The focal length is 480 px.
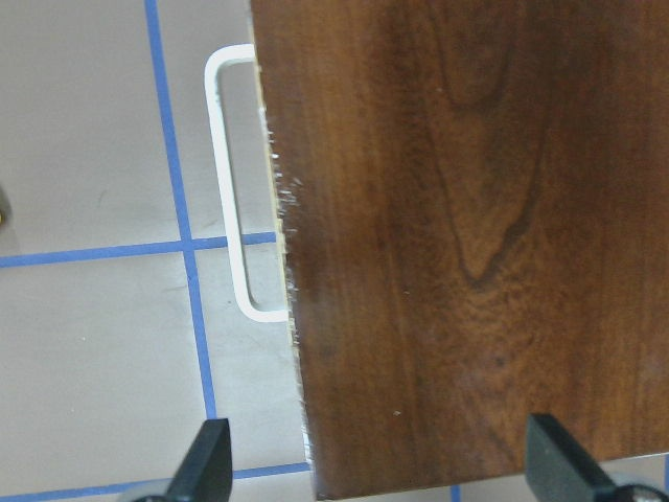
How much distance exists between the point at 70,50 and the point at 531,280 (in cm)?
41.6

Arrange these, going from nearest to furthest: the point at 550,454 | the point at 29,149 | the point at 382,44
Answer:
the point at 550,454, the point at 382,44, the point at 29,149

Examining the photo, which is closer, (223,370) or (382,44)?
(382,44)

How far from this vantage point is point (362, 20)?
9.09 inches

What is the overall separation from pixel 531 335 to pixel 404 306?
2.86 inches

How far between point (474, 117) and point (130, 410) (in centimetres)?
42.0

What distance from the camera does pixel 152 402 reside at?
474mm

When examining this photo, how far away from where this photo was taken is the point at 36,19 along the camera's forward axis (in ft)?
1.35

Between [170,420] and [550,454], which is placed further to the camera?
[170,420]

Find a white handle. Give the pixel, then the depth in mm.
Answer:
(226, 187), 445 mm

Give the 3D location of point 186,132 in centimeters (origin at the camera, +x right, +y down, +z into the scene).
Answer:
(-13.5, -10.8, 43.5)

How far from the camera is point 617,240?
0.26 meters

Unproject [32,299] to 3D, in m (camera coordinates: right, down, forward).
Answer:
(-0.283, 0.043, 0.450)

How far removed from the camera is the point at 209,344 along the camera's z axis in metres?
0.47

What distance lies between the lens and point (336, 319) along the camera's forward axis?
9.99 inches

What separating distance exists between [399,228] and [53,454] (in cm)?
43.9

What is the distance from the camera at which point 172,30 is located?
16.56 inches

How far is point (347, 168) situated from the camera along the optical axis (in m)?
0.24
